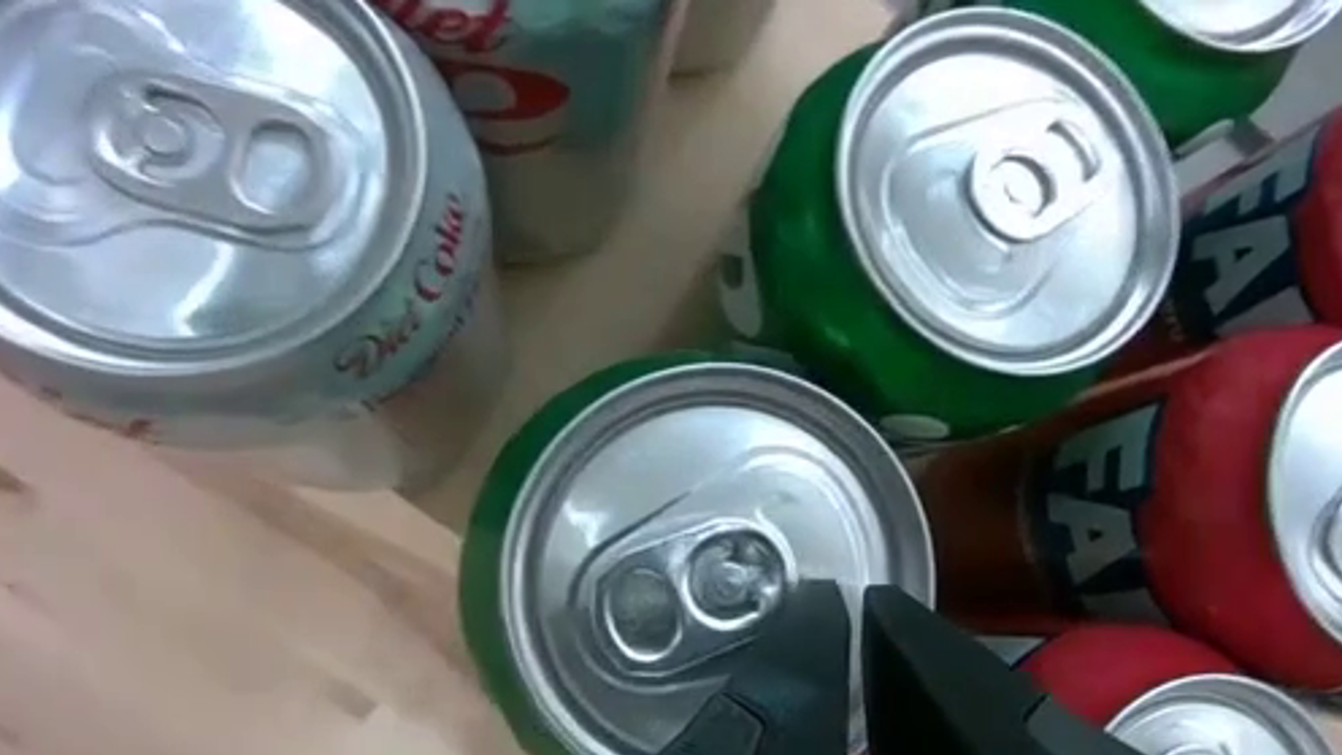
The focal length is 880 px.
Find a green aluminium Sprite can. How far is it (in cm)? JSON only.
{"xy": [951, 247], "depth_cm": 12.2}
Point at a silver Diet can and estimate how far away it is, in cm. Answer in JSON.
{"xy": [556, 66], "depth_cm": 13.4}
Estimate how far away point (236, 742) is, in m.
0.325
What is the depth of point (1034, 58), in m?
0.128
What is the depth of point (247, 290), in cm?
9.8
